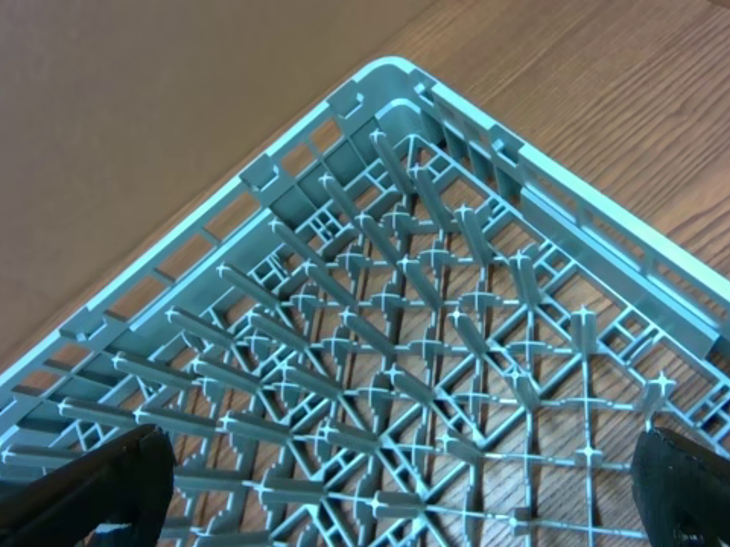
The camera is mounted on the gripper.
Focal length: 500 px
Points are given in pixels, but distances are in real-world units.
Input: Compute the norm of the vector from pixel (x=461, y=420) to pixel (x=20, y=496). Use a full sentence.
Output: Measured in 3D, the distance from pixel (x=461, y=420) to pixel (x=20, y=496) is 12.6 inches.
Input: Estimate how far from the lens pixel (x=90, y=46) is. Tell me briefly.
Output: The distance between the lens and pixel (x=90, y=46) is 17.2 inches.
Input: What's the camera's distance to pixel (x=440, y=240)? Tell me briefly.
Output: From the lens, pixel (x=440, y=240) is about 16.6 inches away.
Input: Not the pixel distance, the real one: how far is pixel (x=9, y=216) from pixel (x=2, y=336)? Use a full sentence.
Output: The direct distance between pixel (x=9, y=216) and pixel (x=2, y=336) works out to 6.3 inches.
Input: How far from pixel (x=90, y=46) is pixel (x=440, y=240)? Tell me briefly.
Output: The distance separating pixel (x=440, y=240) and pixel (x=90, y=46) is roughly 13.5 inches.
